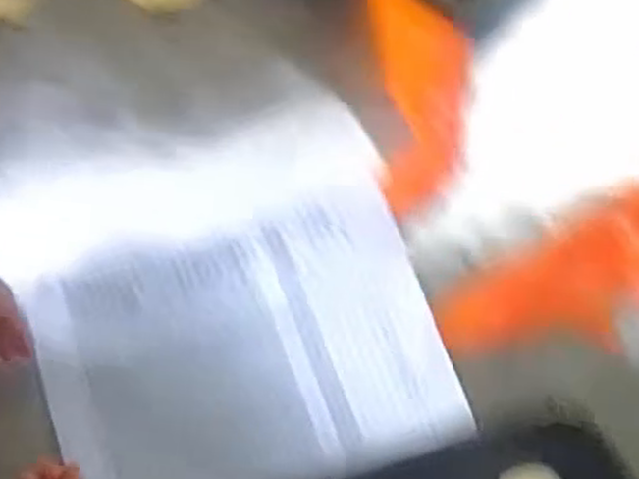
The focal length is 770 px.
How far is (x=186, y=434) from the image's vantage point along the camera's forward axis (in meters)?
0.566

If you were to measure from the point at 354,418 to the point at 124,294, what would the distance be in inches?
7.76

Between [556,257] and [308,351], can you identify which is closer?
[308,351]

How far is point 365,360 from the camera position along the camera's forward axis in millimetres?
605

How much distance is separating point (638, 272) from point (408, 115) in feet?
0.722

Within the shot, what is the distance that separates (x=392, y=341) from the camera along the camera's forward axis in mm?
608

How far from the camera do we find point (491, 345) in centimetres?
68.1

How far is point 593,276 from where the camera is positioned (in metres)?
0.671

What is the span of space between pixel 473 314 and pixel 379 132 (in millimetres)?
176

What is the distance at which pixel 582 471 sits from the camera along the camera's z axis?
68.4 centimetres

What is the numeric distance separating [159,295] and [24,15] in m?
0.285

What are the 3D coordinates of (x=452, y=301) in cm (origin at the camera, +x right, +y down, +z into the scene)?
(11.2, 5.4, 69.9)

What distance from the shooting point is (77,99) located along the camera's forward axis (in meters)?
0.649

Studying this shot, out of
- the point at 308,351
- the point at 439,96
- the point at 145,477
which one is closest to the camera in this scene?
the point at 145,477

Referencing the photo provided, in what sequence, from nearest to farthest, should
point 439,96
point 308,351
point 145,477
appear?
point 145,477
point 308,351
point 439,96

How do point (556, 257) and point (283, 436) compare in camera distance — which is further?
point (556, 257)

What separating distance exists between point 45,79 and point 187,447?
330 millimetres

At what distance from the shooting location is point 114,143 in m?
0.656

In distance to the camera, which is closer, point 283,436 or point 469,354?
point 283,436

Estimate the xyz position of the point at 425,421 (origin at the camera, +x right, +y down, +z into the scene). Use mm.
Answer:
(74, 131, 577)

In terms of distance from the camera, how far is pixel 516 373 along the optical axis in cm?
67.1

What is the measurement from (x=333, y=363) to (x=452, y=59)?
27.4cm

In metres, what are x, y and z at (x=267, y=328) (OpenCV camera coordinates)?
(-0.040, 0.068, 0.593)
